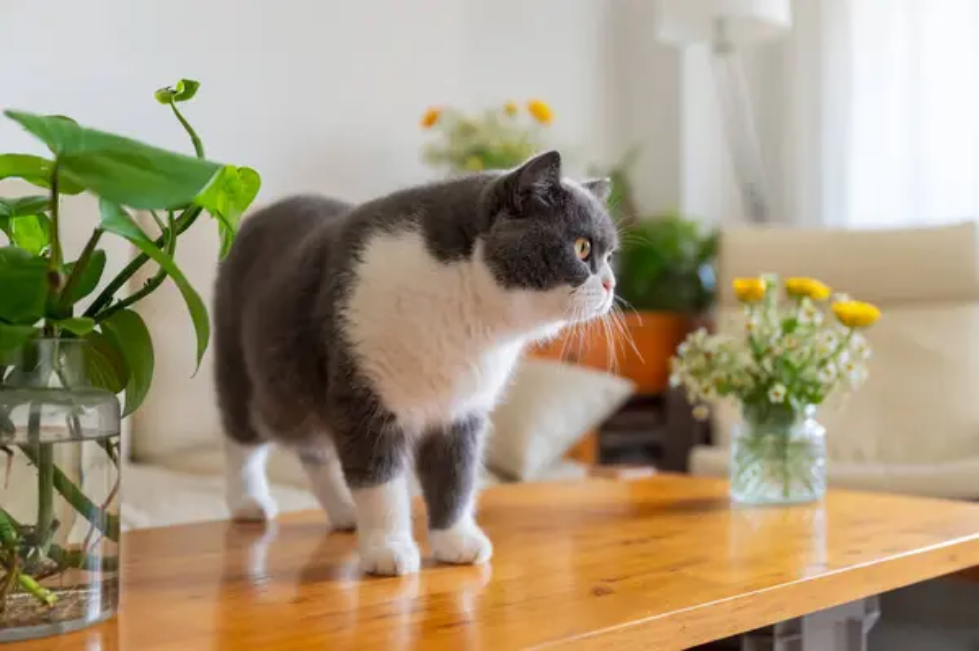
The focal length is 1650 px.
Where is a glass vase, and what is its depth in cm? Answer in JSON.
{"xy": [777, 456], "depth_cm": 157.3}
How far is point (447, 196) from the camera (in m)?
1.28
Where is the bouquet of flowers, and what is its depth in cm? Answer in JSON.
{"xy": [779, 380], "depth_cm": 157.8}
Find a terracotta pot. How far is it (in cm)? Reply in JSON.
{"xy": [622, 353], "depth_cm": 261.5}
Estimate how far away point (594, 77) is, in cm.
302.4
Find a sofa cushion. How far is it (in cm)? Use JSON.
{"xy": [549, 415], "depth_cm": 212.6}
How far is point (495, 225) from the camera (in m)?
1.25
